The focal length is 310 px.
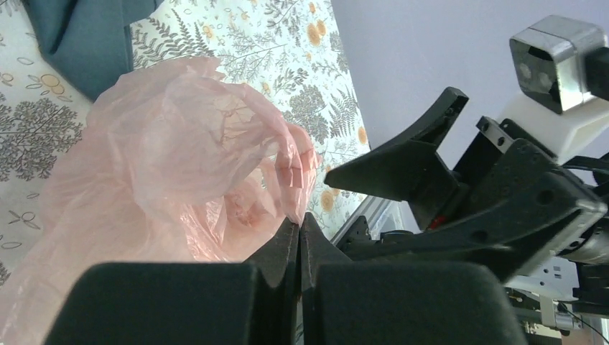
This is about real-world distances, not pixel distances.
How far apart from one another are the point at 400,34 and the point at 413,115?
0.588 ft

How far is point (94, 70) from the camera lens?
25.0cm

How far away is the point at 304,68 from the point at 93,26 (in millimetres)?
337

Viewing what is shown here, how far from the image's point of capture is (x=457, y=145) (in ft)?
2.288

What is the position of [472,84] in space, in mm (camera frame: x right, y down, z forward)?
(344, -189, 634)

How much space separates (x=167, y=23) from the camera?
32.5cm

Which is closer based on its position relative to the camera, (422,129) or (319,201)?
(422,129)

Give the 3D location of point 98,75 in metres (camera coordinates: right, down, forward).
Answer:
(-0.172, -0.083, 0.253)

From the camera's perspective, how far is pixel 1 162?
210 millimetres

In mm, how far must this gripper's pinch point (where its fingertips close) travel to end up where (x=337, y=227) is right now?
427

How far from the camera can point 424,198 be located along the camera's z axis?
0.246m

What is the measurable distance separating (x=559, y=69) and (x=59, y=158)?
33.1 centimetres

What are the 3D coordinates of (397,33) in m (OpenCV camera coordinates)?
(0.198, -0.308, 0.665)

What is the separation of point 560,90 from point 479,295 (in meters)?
0.178

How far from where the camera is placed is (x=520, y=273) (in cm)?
15.1

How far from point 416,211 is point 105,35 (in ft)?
0.961

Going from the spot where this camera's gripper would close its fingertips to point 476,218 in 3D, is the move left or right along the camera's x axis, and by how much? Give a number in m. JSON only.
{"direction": "right", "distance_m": 0.090}

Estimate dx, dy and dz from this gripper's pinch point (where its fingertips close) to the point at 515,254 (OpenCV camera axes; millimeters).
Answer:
(106, 20, 2)

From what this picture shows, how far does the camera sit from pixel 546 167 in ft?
0.510

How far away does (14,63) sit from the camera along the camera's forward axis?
0.222 meters

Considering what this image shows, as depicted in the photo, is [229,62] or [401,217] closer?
[229,62]

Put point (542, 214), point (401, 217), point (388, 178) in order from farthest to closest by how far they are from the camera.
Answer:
point (401, 217), point (388, 178), point (542, 214)

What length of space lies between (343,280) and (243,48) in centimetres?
43.2

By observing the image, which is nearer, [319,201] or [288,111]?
[288,111]

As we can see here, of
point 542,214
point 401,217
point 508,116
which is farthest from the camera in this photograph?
point 401,217

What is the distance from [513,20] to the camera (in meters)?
0.560

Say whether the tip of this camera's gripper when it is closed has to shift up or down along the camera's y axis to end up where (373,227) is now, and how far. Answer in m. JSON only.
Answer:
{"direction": "down", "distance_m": 0.096}
